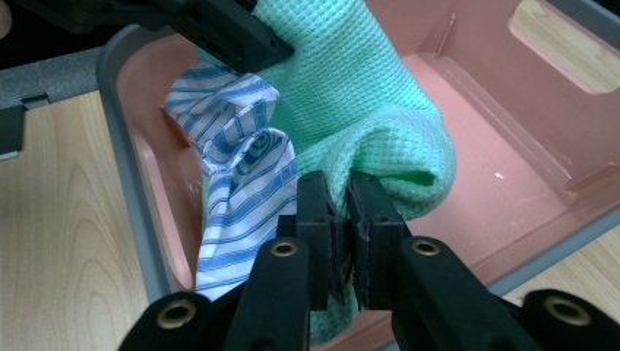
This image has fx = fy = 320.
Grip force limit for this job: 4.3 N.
What's the z-distance of the tub wall located at (126, 167) from the camera (millimetres)? Return JSON.
=> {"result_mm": 127}
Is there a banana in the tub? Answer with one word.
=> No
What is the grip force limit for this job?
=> The grip force limit is 4.3 N.
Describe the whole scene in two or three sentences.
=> A black gripper is holding a textured mint-green cloth over a pinkish tub with a grey rim. A white cloth with blue stripes lies beside the green one, and another black mechanical part reaches in from the top. The tub sits on a light wood-look surface.
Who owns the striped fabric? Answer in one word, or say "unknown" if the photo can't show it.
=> Unknown
